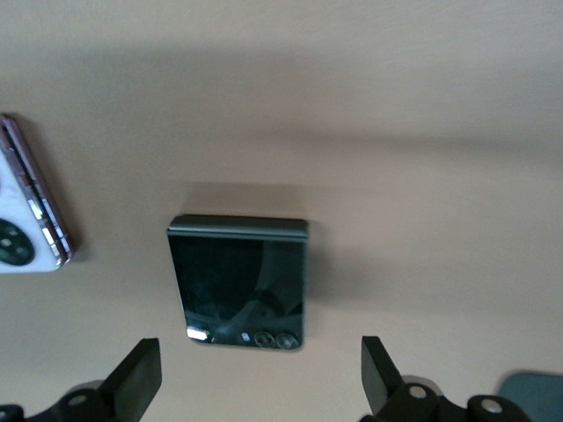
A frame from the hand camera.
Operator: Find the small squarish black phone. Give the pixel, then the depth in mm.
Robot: 240,281, 177 millimeters
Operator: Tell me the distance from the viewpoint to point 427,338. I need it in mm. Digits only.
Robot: 203
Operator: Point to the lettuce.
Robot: lettuce not visible
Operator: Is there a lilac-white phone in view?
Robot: yep
